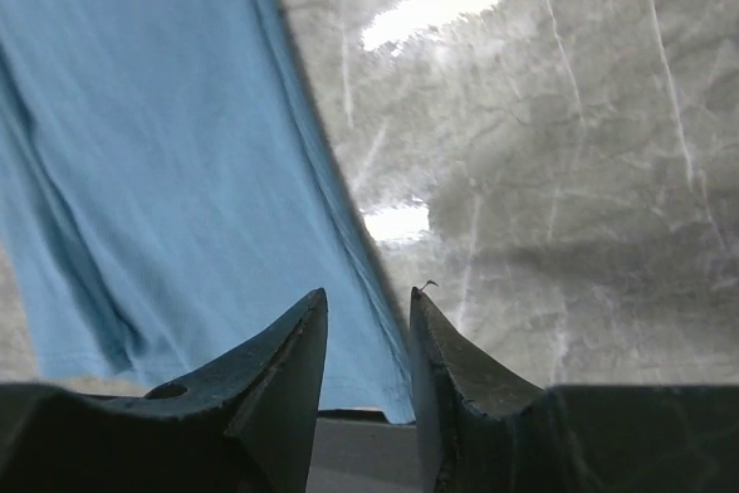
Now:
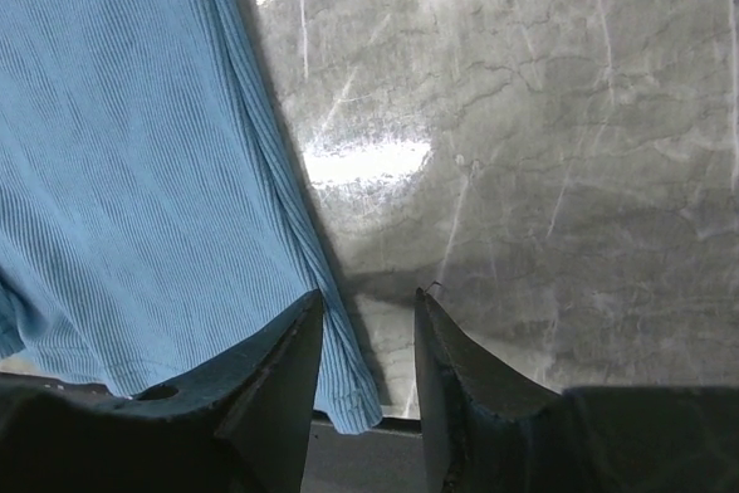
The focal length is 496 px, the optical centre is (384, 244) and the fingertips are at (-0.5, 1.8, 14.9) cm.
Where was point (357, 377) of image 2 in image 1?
[403, 370]
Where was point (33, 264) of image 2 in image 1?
[142, 294]
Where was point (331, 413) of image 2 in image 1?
[382, 403]
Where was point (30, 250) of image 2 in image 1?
[139, 283]
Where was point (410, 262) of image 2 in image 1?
[440, 270]
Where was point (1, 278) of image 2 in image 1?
[115, 308]
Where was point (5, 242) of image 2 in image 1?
[119, 277]
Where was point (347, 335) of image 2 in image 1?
[393, 334]
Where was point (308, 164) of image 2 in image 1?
[356, 195]
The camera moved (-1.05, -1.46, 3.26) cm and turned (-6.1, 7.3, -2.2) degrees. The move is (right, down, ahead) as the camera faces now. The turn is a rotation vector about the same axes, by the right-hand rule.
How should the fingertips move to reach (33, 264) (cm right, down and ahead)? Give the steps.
Same point in image 1: (142, 294)
Lens distortion: small
Corrected for the turn = (142, 294) rotated by (6.1, -7.3, 2.2) degrees = (58, 231)
Shift in y = 231 − 264 = -33 px
Pixels from centre = 231 − 244 = -13 px
Depth = (focal length × move down − pixels from centre × move ahead) / shift = (496 × (-1.46) − (-13) × 3.26) / (-33) = (-724.16 − (-42.38)) / (-33) = -681.78 / (-33) = 20.7 cm
Right of the camera ≈ -14.9 cm
Down from the camera ≈ 0.9 cm
From the fingertips = (right, down, depth) − fingertips = (-14.9, 0.9, 20.7) − (-0.5, 1.8, 14.9) = (-14.4, -0.9, 5.8) cm
Between the fingers? no
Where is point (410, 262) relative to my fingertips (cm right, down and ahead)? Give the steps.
Same point in image 1: (440, 270)
Lens distortion: small
Corrected for the turn = (440, 270) rotated by (6.1, -7.3, 2.2) degrees = (377, 218)
Shift in y = 218 − 262 = -44 px
Pixels from centre = 218 − 244 = -26 px
Depth = (focal length × move down − pixels from centre × move ahead) / shift = (496 × (-1.46) − (-26) × 3.26) / (-44) = (-724.16 − (-84.76)) / (-44) = -639.4 / (-44) = 14.5 cm
Right of the camera = (x − centre x) × depth / focal length = (410 − 384) × 14.5 / 496 = 0.8 cm
Down from the camera = (y − centre y) × depth / focal length = (262 − 244) × 14.5 / 496 = 0.5 cm
From the fingertips = (right, down, depth) − fingertips = (0.8, 0.5, 14.5) − (-0.5, 1.8, 14.9) = (1.3, -1.3, -0.4) cm
Between the fingers? maybe
